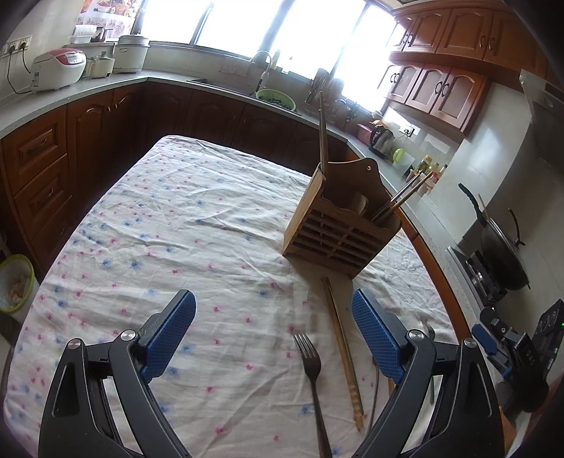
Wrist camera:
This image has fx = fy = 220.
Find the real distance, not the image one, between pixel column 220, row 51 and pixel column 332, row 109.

Somewhere around 112.5 centimeters.

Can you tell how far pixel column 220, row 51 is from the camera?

Depth: 140.9 centimeters.

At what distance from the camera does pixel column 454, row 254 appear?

It's roughly 54.6 centimeters from the lens.

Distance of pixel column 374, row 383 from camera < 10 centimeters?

no

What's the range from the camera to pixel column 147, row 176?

Pixel column 147, row 176 sits about 35.2 centimeters away.

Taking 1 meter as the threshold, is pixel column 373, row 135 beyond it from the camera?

yes

